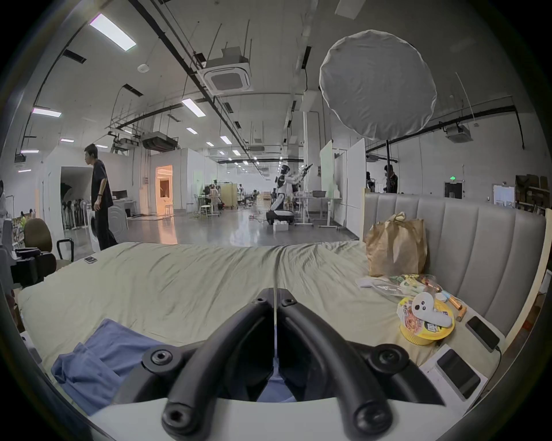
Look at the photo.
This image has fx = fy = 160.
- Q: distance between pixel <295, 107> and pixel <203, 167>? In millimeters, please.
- About 4957 millimeters.
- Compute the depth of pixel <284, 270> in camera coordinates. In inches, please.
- About 28.1 inches.
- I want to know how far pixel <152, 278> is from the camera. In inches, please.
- About 21.8 inches.
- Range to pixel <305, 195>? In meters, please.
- About 4.289 meters.
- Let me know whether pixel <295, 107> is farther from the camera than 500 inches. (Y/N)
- N.
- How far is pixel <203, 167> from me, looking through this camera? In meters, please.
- About 6.996 meters.
